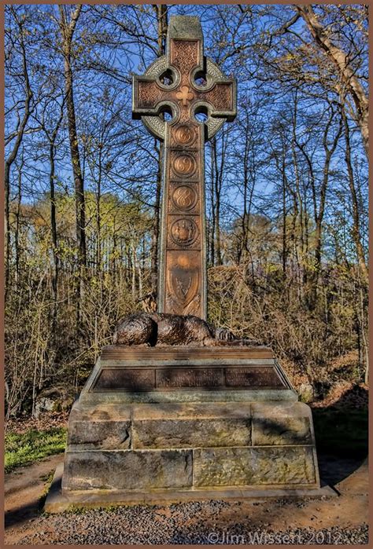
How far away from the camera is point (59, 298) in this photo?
1009 cm

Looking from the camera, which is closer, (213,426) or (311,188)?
(213,426)

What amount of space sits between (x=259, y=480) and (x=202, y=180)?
3305 millimetres

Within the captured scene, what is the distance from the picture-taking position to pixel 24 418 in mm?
8594

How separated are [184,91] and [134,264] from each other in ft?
14.8

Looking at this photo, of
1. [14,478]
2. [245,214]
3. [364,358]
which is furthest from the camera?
[245,214]

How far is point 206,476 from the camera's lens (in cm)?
425

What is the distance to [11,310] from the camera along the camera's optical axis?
8648mm

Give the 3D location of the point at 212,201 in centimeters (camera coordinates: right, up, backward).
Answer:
(83, 230, -1538)

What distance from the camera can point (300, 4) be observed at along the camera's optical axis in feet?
38.7

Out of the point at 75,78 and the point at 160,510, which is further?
the point at 75,78

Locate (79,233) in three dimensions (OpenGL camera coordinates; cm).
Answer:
(-269, 103, -1232)

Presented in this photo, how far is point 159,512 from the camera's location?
151 inches

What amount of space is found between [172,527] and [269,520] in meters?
0.75

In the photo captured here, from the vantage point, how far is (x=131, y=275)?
10461 mm

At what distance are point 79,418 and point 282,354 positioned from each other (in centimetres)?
616

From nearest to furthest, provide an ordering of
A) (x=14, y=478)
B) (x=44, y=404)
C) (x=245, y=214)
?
(x=14, y=478), (x=44, y=404), (x=245, y=214)

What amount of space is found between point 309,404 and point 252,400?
5.57 m

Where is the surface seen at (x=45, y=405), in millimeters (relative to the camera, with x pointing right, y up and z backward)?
(-2565, -2387, -8875)

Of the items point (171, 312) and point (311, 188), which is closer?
point (171, 312)

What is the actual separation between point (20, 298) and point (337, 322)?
6550 mm

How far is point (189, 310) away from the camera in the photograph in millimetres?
5551

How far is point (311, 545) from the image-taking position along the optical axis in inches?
130
